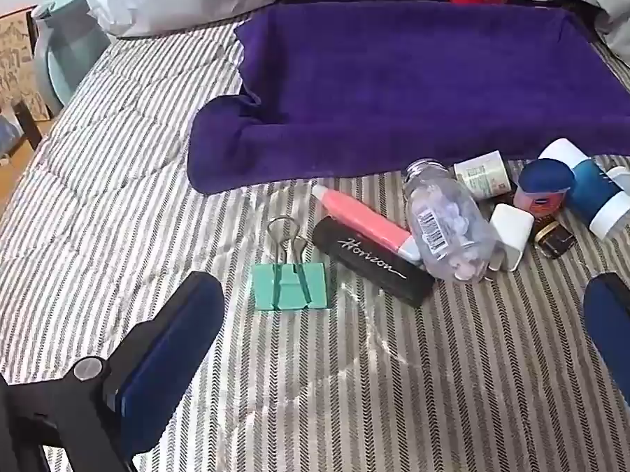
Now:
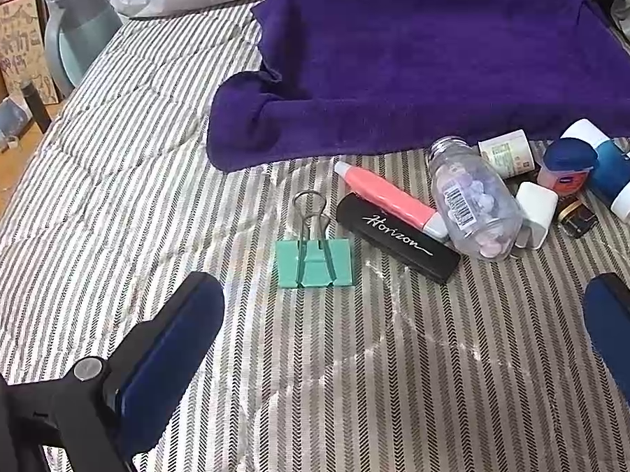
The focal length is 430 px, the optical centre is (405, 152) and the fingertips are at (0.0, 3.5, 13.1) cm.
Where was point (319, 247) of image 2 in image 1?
[294, 271]
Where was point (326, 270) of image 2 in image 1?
[301, 294]
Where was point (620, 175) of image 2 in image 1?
[598, 194]
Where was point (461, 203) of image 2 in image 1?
[433, 227]
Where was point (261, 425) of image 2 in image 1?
[239, 444]
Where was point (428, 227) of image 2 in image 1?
[402, 250]
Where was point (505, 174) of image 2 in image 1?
[480, 196]
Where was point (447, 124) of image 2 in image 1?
[425, 146]
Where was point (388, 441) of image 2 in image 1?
[361, 461]
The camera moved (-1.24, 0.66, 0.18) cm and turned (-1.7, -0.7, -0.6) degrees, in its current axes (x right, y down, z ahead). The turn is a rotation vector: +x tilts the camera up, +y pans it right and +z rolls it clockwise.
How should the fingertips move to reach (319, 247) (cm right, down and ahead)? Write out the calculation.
Same point in image 1: (294, 271)
Lens distortion: too large to triangulate
Estimated depth: about 22.8 cm
Right of the camera: about -4.7 cm
Down from the camera: about 5.2 cm
From the fingertips = (right, down, depth) - fingertips = (-4.7, 5.2, 22.8) - (0.0, 3.5, 13.1) = (-4.7, 1.7, 9.7) cm
Between the fingers? no
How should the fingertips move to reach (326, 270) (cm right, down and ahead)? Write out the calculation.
Same point in image 1: (301, 294)
Lens distortion: too large to triangulate
Estimated depth: about 22.7 cm
Right of the camera: about -4.3 cm
Down from the camera: about 6.5 cm
From the fingertips = (right, down, depth) - fingertips = (-4.3, 6.5, 22.7) - (0.0, 3.5, 13.1) = (-4.3, 3.0, 9.6) cm
Between the fingers? no
